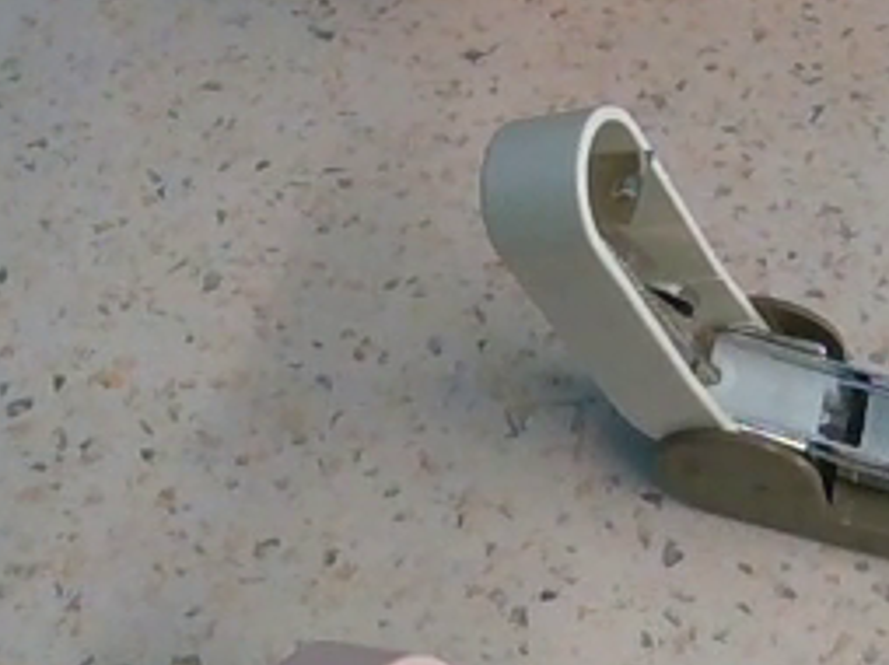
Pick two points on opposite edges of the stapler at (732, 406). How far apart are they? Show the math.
True size ≈ 3.5 cm
Endpoints: (672, 490), (804, 309)
Apparent size = sqrt((804 - 672)^2 + (490 - 309)^2) = 224 px
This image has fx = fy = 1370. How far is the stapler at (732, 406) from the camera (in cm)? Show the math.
Distance = focal length * true size / apparent size = 1370 * 3.5 / 224 = 21.4 cm
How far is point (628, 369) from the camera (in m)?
0.197
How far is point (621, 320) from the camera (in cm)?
18.7
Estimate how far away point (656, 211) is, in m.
0.194
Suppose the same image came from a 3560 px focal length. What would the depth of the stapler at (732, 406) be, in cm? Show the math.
Distance = focal length * true size / apparent size = 3560 * 3.5 / 224 = 55.6 cm
